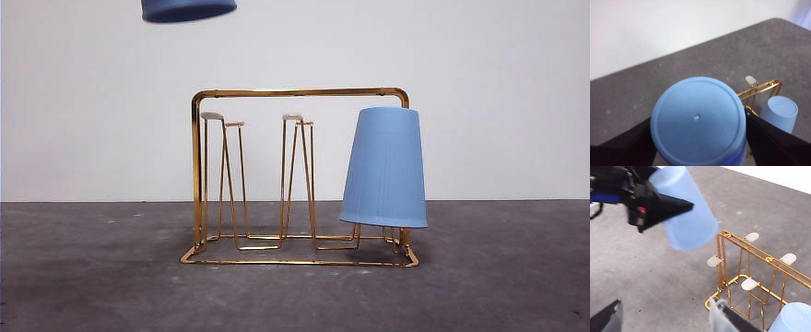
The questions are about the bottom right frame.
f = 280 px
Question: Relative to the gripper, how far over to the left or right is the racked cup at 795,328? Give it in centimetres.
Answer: right 17.1

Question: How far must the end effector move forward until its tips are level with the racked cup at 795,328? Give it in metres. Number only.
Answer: 0.211

